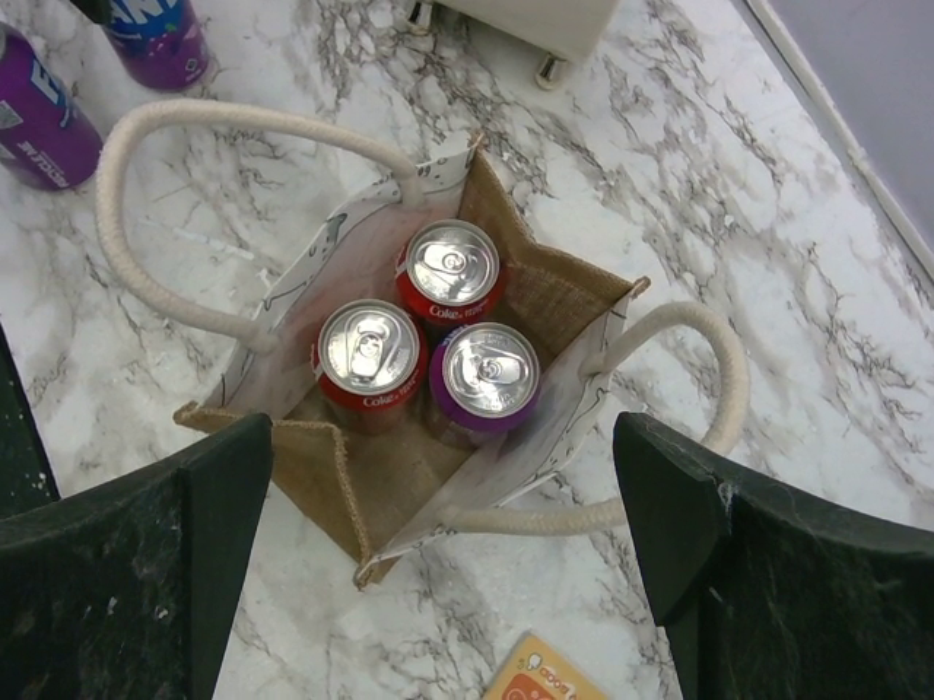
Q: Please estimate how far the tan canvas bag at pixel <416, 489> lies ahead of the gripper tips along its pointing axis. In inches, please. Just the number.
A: 4.1
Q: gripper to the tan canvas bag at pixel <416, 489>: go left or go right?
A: left
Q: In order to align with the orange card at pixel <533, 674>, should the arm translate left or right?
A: right
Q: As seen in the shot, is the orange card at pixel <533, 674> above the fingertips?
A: no
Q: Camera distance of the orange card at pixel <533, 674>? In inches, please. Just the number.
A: 14.9
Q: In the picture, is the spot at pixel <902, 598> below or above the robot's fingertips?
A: below
